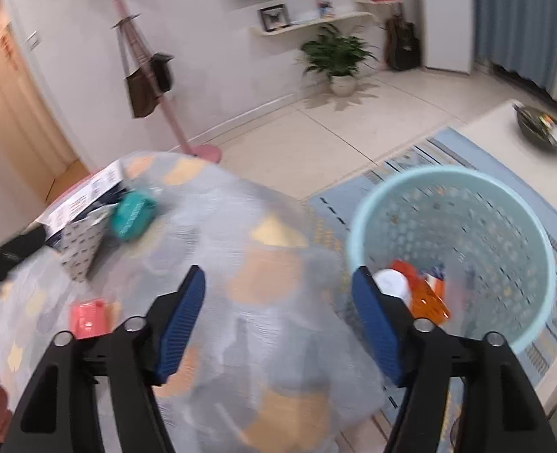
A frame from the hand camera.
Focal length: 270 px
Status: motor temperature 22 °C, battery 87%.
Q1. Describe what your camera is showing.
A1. Two black grippers reach over a table with a patterned cover, next to a round pale blue basket holding a few items, in a room with a tiled floor and a plant by the wall.

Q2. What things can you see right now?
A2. I can see a table with a patterned cover and a few small items, a pale blue basket with things in it, a potted plant, a pink stand with a dark bag, a wall shelf and a guitar.

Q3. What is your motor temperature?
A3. It's 22 °C.

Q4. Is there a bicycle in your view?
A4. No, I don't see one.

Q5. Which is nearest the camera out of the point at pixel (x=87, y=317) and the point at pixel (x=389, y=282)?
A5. the point at pixel (x=87, y=317)

